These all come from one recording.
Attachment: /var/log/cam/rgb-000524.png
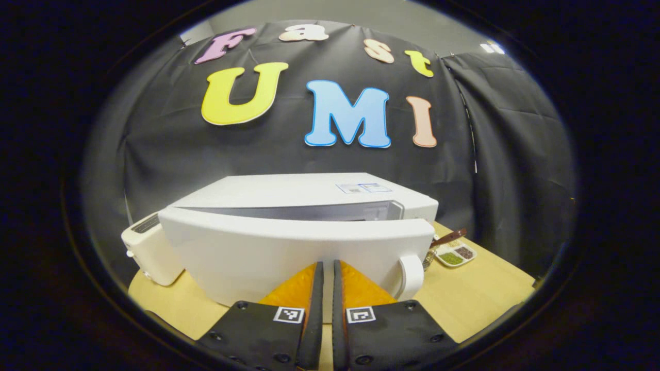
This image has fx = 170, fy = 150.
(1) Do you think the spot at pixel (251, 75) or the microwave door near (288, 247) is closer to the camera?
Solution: microwave door near (288, 247)
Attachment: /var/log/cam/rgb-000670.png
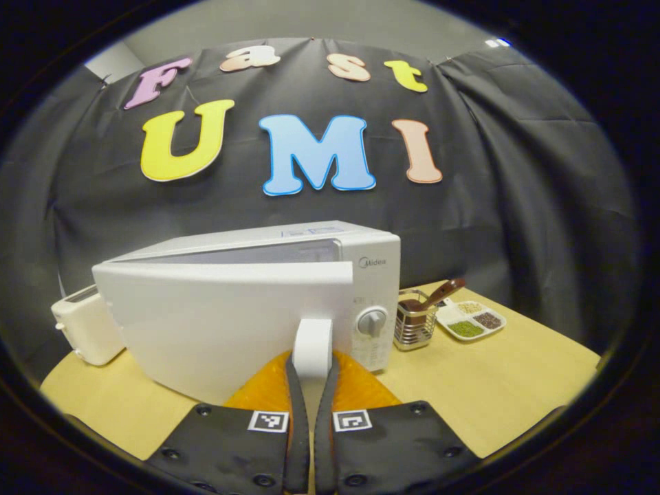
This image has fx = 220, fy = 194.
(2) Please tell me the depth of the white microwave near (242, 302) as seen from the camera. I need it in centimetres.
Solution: 12.6
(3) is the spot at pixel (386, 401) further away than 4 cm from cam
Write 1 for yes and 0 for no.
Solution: 1
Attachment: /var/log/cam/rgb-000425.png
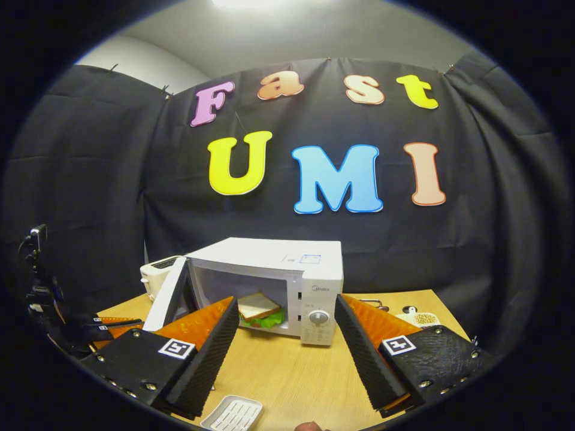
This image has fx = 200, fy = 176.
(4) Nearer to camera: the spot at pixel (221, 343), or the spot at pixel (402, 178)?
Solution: spot at pixel (221, 343)
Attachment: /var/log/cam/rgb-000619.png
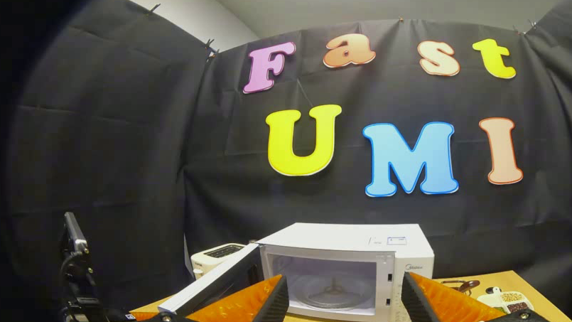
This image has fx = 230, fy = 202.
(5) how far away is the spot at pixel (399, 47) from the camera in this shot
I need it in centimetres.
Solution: 80.8
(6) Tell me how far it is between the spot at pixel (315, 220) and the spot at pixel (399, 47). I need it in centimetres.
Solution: 92.1
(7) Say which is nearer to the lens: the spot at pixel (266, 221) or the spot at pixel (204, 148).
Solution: spot at pixel (266, 221)
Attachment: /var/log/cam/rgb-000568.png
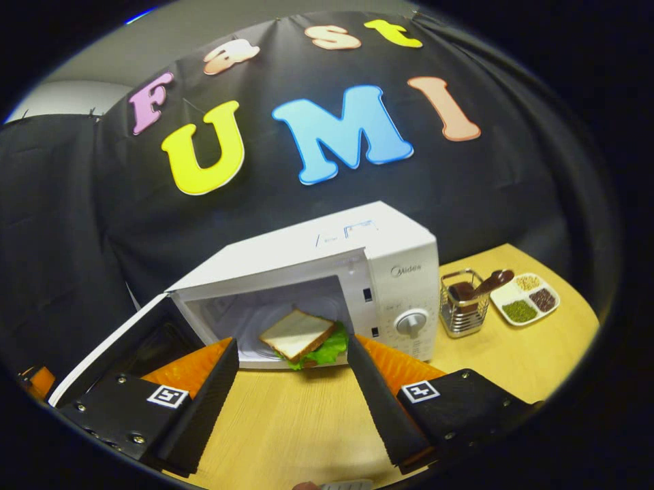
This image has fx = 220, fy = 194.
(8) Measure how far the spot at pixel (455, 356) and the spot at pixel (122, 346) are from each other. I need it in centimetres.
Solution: 47.9
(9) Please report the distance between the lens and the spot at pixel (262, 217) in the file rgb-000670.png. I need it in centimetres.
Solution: 62.5
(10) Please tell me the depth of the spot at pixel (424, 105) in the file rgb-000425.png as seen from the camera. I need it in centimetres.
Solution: 58.4
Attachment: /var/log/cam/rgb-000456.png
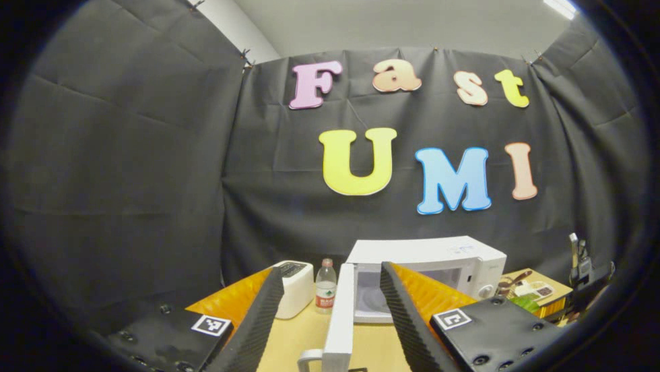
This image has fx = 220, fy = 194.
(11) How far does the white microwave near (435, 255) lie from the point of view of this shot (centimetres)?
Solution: 51.1
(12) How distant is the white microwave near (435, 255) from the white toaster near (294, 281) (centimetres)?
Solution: 41.3
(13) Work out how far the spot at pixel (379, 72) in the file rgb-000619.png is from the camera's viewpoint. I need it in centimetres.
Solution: 82.3
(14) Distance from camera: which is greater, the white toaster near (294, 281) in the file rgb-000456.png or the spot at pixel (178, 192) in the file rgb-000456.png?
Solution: spot at pixel (178, 192) in the file rgb-000456.png
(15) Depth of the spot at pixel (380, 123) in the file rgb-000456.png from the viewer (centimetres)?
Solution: 93.8
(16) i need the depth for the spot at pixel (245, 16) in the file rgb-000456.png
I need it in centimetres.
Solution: 153.9
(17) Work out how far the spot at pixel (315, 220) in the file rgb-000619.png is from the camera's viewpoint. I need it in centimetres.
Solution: 82.4
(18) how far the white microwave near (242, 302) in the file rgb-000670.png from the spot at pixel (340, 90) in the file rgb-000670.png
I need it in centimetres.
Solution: 87.9
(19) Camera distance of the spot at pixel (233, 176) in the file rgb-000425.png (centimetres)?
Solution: 80.1
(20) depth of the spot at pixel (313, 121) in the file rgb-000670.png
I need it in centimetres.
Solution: 62.5
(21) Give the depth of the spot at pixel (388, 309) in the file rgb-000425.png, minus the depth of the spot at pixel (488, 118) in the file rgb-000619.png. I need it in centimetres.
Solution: -9.1
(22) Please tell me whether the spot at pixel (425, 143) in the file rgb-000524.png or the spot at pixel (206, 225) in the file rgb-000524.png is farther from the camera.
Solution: spot at pixel (425, 143) in the file rgb-000524.png
